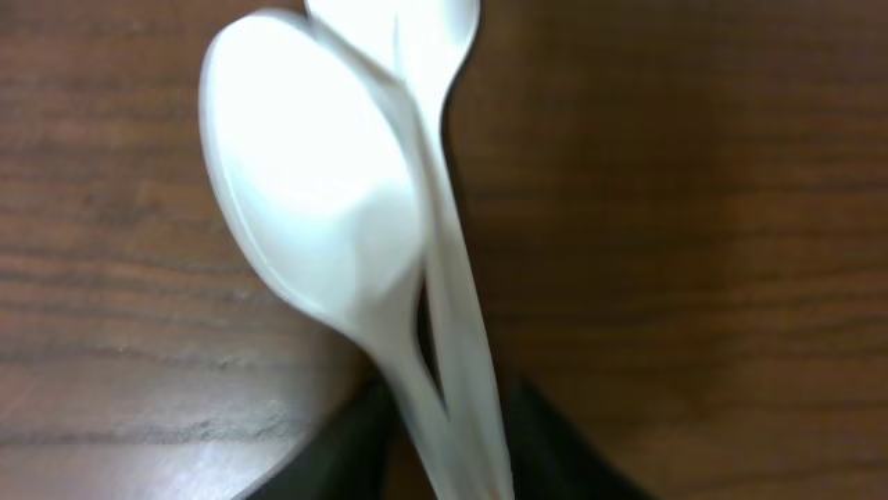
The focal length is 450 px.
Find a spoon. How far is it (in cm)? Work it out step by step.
Location: (322, 213)
Endpoints: (281, 296), (422, 225)
Size in pixels = sqrt((422 - 281)^2 + (296 - 225)^2) = 158 px
Actual size: about 3.4 cm
Depth = focal length * actual size / size in pixels = 450 * 3.4 / 158 = 9.7 cm
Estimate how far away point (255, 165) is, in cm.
9.4
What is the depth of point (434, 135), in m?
0.10
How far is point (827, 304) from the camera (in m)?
0.11
